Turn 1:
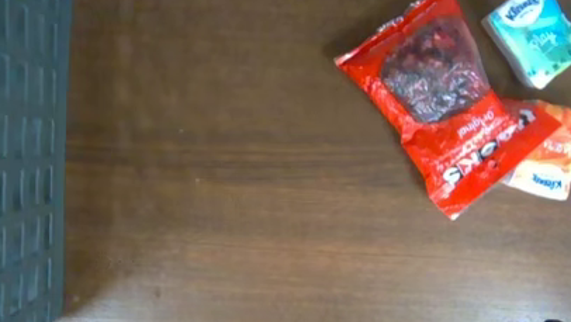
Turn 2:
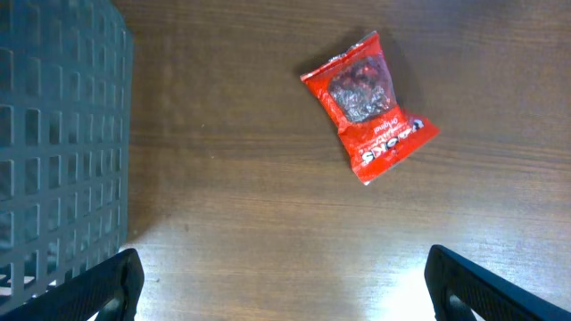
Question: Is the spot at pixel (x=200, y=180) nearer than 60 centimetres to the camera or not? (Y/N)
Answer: Y

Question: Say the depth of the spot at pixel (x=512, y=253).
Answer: 41.7 centimetres

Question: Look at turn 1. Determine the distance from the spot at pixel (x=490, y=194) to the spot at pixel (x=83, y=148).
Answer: 36.4 centimetres

